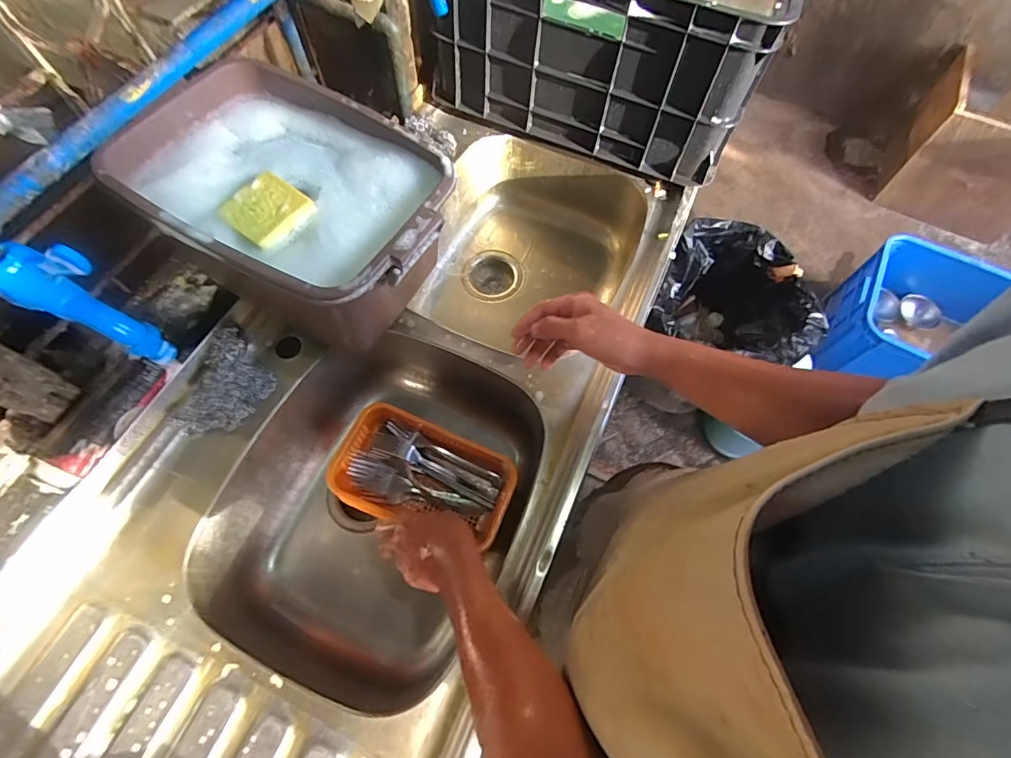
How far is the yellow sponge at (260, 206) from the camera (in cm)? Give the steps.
Endpoints: (239, 188), (294, 237)
Real size: about 8.0 cm
Size in pixels = sqrt((294 - 239)^2 + (237 - 188)^2) = 74 px
Focal length: about 490 px
Distance = focal length * real size / size in pixels = 490 * 8.0 / 74 = 53.0 cm
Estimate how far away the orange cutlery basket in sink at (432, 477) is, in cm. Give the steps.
Endpoints: (341, 442), (504, 516)
Real size: about 23.6 cm
Size in pixels = sqrt((504 - 341)^2 + (516 - 442)^2) = 179 px
Distance = focal length * real size / size in pixels = 490 * 23.6 / 179 = 64.6 cm
